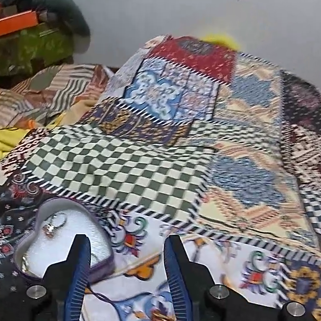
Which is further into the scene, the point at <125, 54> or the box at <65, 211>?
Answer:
point at <125, 54>
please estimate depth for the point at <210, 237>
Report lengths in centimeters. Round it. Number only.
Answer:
26
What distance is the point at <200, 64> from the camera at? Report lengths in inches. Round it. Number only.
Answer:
27
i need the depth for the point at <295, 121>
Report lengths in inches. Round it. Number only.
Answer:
23
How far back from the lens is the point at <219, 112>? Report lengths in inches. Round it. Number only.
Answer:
23
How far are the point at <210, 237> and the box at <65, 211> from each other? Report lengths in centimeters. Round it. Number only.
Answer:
16
